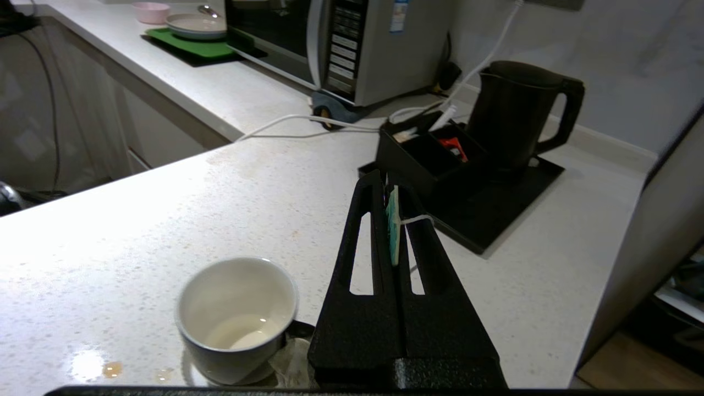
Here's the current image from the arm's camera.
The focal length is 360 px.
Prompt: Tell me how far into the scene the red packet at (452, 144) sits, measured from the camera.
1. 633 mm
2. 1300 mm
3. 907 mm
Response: 1

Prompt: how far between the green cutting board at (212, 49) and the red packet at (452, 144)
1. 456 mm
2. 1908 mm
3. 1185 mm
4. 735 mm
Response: 4

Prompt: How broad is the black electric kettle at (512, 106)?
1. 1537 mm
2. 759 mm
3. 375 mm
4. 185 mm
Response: 4

